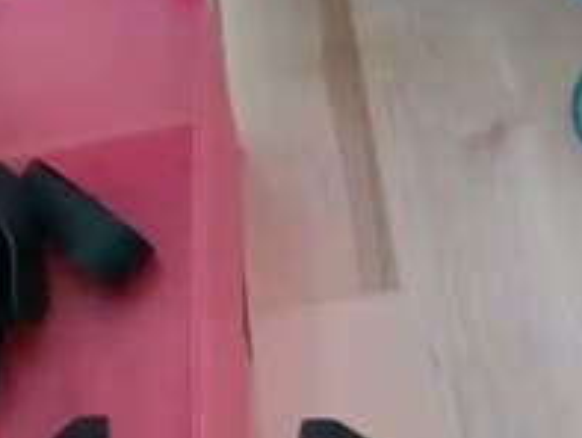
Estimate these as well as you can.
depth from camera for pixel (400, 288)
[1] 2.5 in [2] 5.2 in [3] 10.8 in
[3]
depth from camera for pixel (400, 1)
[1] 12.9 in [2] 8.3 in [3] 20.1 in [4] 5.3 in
[1]
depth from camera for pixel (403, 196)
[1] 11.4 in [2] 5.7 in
[1]
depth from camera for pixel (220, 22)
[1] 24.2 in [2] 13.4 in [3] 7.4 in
[2]
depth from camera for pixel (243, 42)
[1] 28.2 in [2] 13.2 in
[2]
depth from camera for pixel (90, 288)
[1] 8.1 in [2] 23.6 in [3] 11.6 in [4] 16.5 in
[3]
